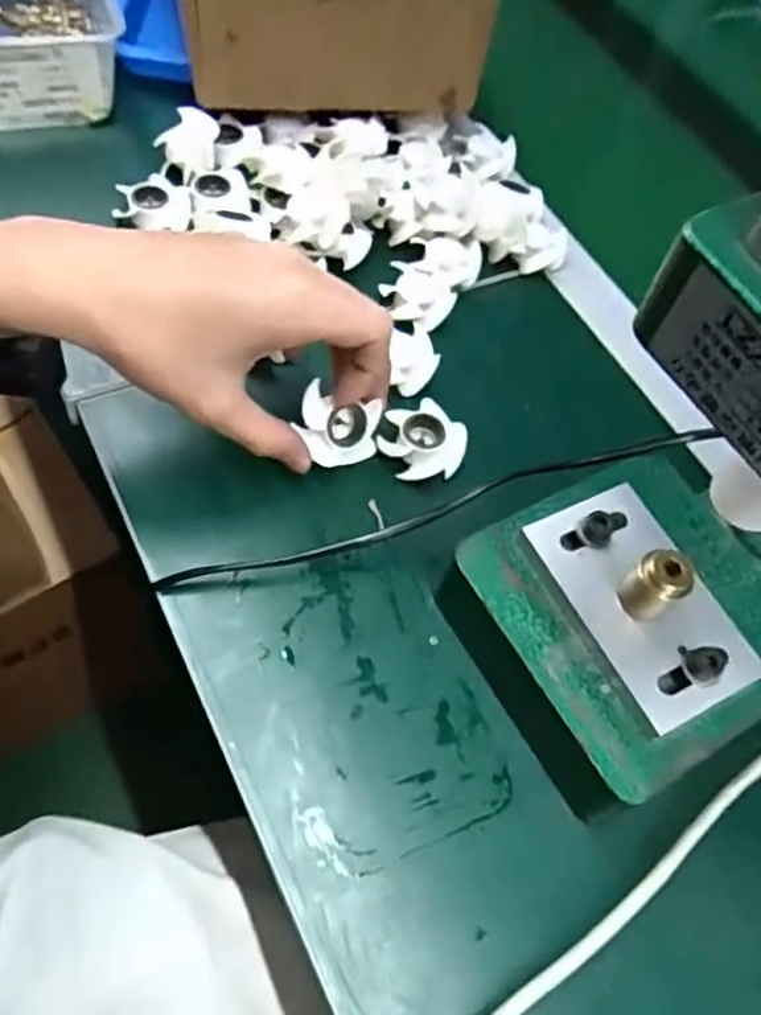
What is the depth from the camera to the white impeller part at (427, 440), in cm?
40.9
